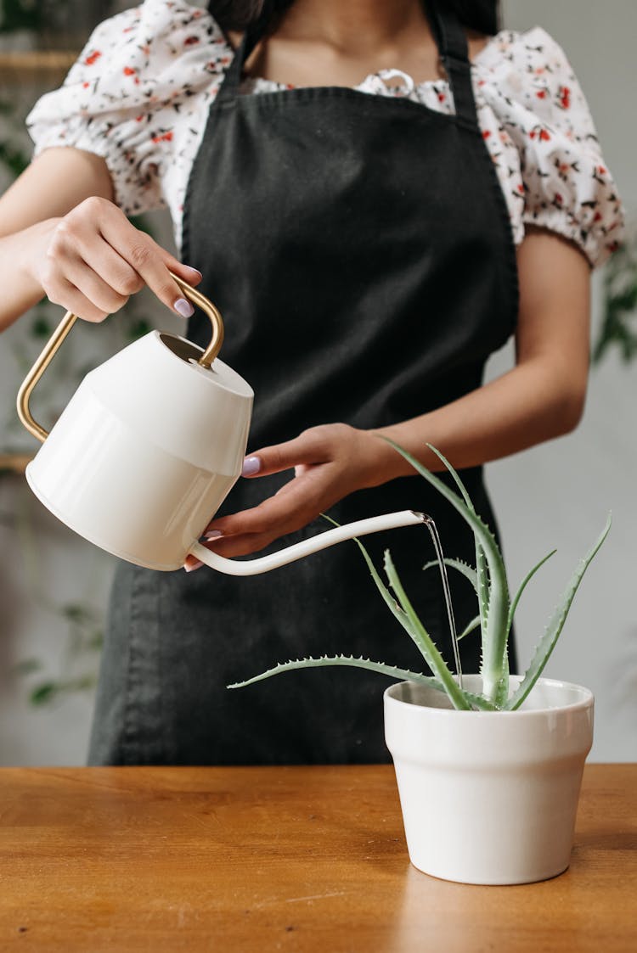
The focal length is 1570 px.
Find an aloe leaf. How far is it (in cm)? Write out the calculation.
Position in the image: (495, 576)
Edge pixels: (432, 447), (504, 698)
Apparent size = sqrt((504 - 432)**2 + (698 - 447)**2) = 261 px
Physical size ~ 17.4 cm
Distance from the camera = focal length * physical size / apparent size = 1570 * 17.4 / 261 = 104.7 cm
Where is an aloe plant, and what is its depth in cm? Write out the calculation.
Position in the image: (486, 618)
Edge pixels: (228, 686), (608, 529)
Apparent size = sqrt((608 - 228)**2 + (686 - 529)**2) = 411 px
Physical size ~ 27.3 cm
Distance from the camera = focal length * physical size / apparent size = 1570 * 27.3 / 411 = 104.3 cm
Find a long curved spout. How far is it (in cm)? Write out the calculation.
Position in the image: (307, 544)
Edge pixels: (208, 565), (425, 516)
Apparent size = sqrt((425 - 208)**2 + (565 - 516)**2) = 222 px
Physical size ~ 14.8 cm
Distance from the camera = focal length * physical size / apparent size = 1570 * 14.8 / 222 = 104.7 cm
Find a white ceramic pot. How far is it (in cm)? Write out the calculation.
Position in the image: (489, 780)
Edge pixels: (388, 747), (575, 806)
Apparent size = sqrt((575 - 388)**2 + (806 - 747)**2) = 196 px
Physical size ~ 12.6 cm
Distance from the camera = focal length * physical size / apparent size = 1570 * 12.6 / 196 = 100.9 cm
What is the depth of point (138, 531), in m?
1.065
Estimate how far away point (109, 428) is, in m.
1.048
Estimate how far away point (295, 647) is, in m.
1.501
